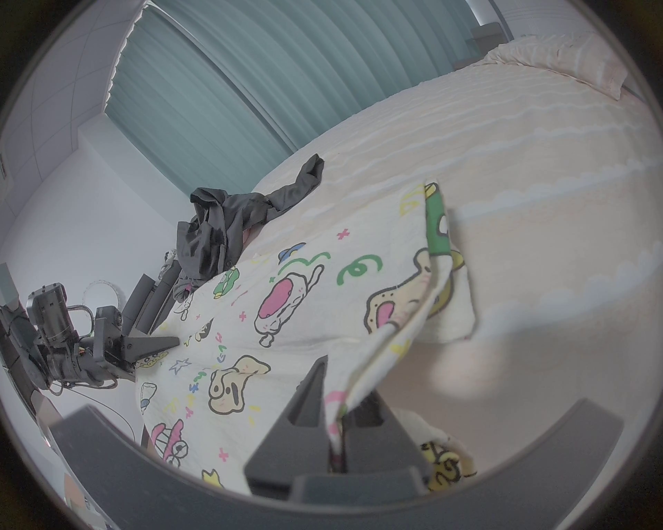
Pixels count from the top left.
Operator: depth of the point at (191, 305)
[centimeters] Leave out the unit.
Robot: 18.4
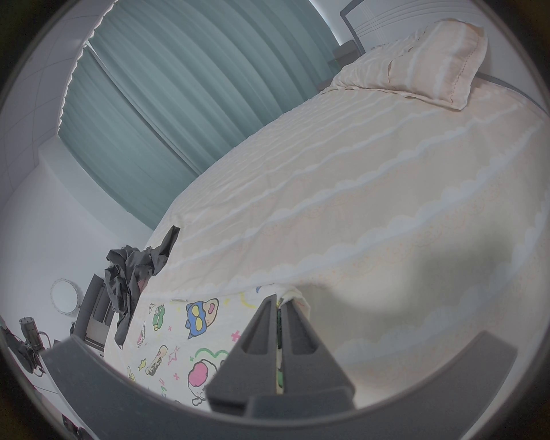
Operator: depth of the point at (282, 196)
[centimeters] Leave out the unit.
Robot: 22.0
